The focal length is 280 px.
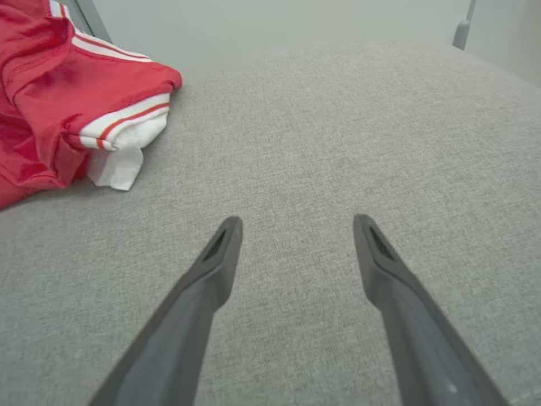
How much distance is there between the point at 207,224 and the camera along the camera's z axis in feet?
0.615

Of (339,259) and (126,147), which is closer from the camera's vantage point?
(339,259)

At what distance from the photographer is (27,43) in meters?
0.215

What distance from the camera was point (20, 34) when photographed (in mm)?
217

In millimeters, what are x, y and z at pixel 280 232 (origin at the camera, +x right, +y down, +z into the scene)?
(6, 19, 177)

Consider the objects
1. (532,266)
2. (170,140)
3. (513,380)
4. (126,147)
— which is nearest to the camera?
(513,380)

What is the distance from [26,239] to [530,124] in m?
0.401

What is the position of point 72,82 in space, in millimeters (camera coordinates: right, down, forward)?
(-165, -101, 236)

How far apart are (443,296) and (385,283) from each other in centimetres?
9.4

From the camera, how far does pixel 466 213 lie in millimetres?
169

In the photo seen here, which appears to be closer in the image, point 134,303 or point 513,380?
point 513,380

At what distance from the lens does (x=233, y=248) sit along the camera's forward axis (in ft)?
0.312

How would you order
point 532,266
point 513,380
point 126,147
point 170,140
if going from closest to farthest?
point 513,380 < point 532,266 < point 126,147 < point 170,140

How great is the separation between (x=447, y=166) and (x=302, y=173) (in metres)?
0.105

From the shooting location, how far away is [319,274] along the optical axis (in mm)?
158

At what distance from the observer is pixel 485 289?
142 mm

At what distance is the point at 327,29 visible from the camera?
2.373 feet

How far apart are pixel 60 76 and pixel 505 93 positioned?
39.9cm

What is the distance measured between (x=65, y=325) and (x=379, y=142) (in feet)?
0.791

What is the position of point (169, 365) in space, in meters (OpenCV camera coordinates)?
(-0.021, 0.034, 0.060)

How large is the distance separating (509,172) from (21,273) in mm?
336

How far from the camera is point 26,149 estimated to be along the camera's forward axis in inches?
9.01

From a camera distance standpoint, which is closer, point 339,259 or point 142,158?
point 339,259
